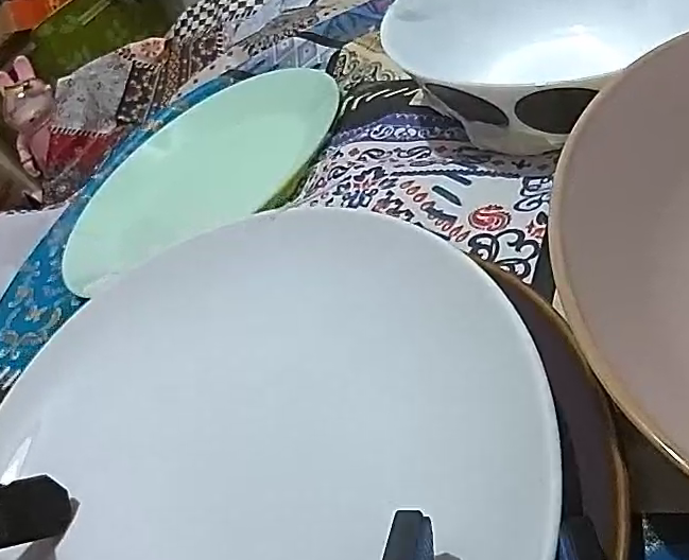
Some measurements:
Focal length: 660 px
What's the depth of the dark brown plate near (587, 502) in this frame? Round it. -> 0.12 meters
Please compute the straight-line distance between the large white plate near (258, 438) and the dark brown plate near (587, 502). Round it. -> 0.09 meters
Is the large white plate near (258, 438) further back in the scene than the mint green plate near (205, 173)? (Y/N) -> N
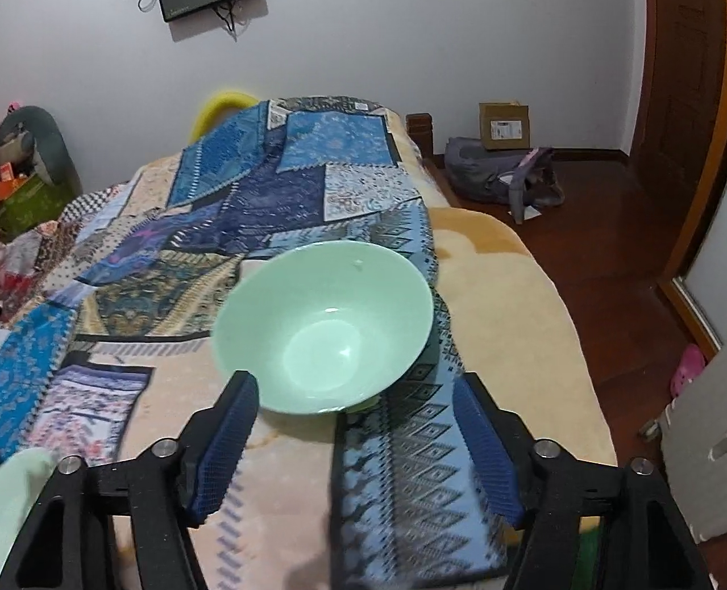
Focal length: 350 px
What's the depth of the spot at (241, 301) in this frame? Round it. -> 0.25 meters
Please compute the straight-line distance between the box near (502, 125) and the fuzzy beige blanket near (529, 314). Round it. -> 1.26 meters
Is the box near (502, 125) further back in the scene than the spot at (507, 332)? (Y/N) -> Y
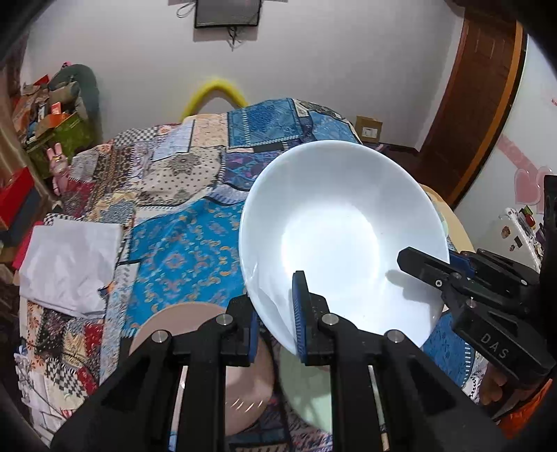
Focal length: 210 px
What's the depth of the large white bowl near (343, 240) in this frame? Round it. -> 0.15 meters
Please compute the straight-line distance between the patchwork cloth near (181, 243) and the large white bowl near (343, 240). Round it. -> 0.27 meters
Is the spot at (248, 86) further back in the scene than the patchwork cloth near (181, 243)? (Y/N) -> Y
